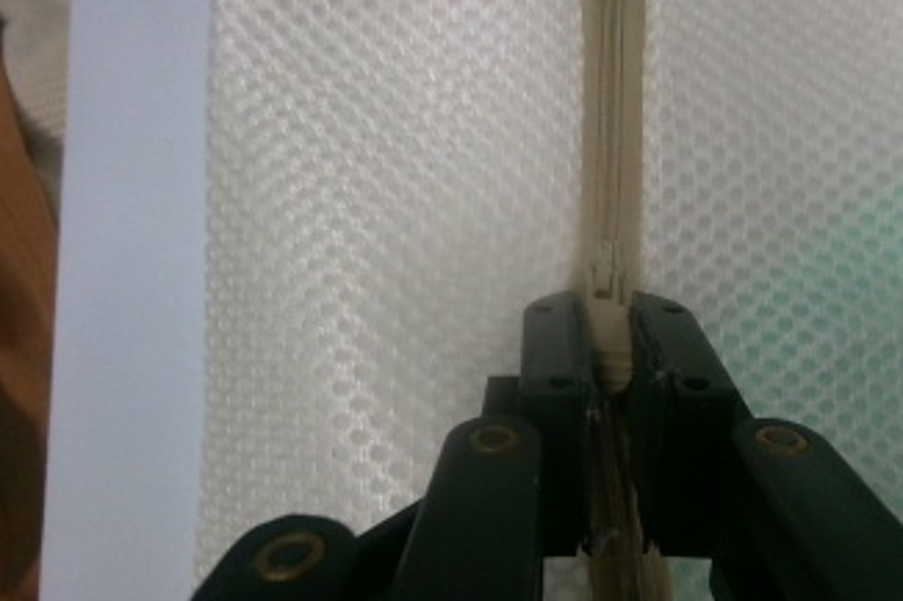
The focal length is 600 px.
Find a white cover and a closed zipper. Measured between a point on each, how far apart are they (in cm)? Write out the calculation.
White cover: at (128, 319), depth ≈ 12.1 cm
Closed zipper: at (613, 139), depth ≈ 10.1 cm
Gap across the image ≈ 10.0 cm
Depth gap = 12.1 − 10.1 = 2.0 cm
Total distance = √(gap across the image² + depth gap²) = √(10.0² + 2.0²) = 10.2 cm
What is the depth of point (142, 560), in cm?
11.8
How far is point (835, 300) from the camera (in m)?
0.117
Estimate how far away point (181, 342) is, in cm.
12.1
